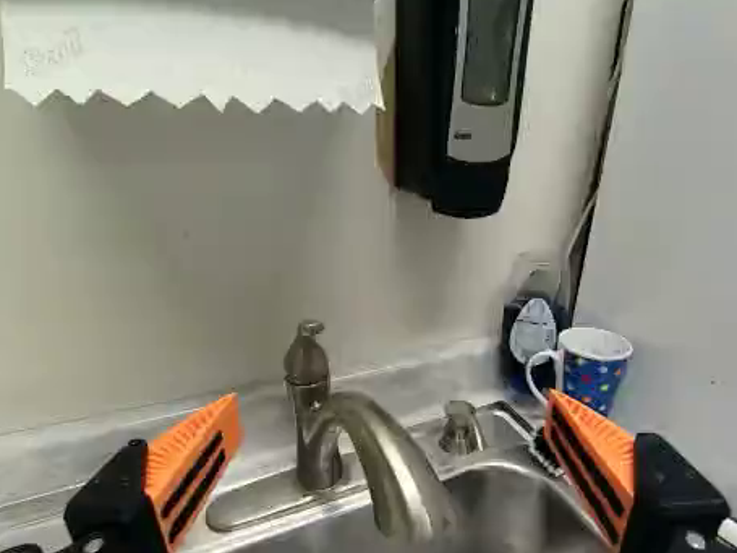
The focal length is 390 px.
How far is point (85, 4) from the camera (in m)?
0.194
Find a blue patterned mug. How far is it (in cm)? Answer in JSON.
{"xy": [593, 367], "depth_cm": 48.3}
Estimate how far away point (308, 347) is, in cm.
40.1
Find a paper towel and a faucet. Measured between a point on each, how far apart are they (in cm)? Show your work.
Paper towel: pixel (187, 7), depth ≈ 21.1 cm
Faucet: pixel (399, 469), depth ≈ 25.7 cm
Offset in the image plane ≈ 29.8 cm
Depth offset = 25.7 - 21.1 = 4.6 cm
Straight-line distance = √(offset in the image plane² + depth offset²) = √(29.8² + 4.6²) = 30.2 cm
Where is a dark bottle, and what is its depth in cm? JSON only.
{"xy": [527, 333], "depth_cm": 56.4}
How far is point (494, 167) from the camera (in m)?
0.419
